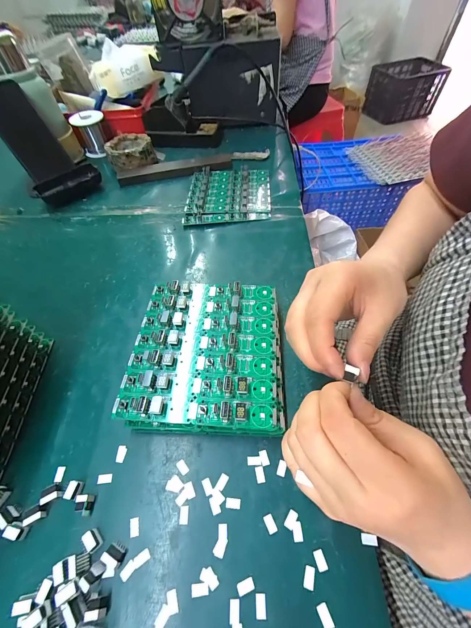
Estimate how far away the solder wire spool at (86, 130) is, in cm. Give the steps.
Edge pixels: (93, 109), (93, 158)
Real size ≈ 9.9 cm
Size in pixels = 158 − 109 = 49 px
Focal length ≈ 260 px
Distance from the camera = focal length × real size ÷ size in pixels = 260 × 9.9 ÷ 49 = 52.5 cm
